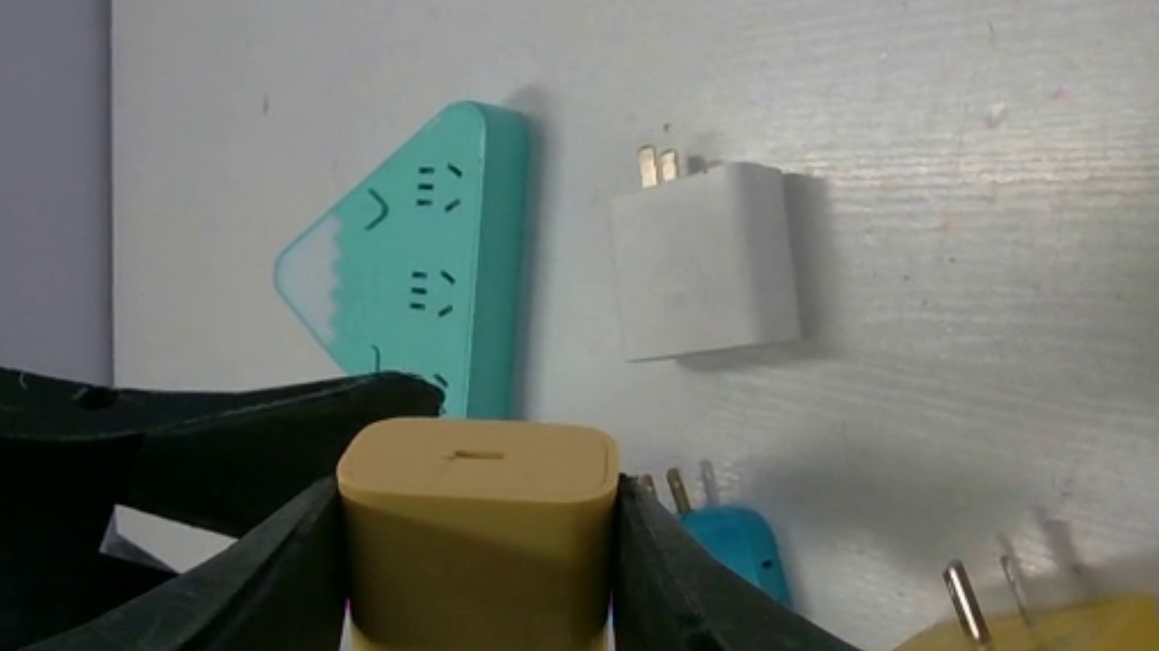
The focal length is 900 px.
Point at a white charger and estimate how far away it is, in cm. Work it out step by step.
Position in the image: (705, 247)
Endpoints: (693, 173), (713, 350)
Span in pixels = sqrt((713 - 693)**2 + (350 - 173)**2) = 178 px
Physical span ~ 5.5 cm
Depth = focal length * physical span / span in pixels = 900 * 5.5 / 178 = 27.8 cm
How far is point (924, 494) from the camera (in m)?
0.263
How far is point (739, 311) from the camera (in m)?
0.269
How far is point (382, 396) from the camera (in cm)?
18.1
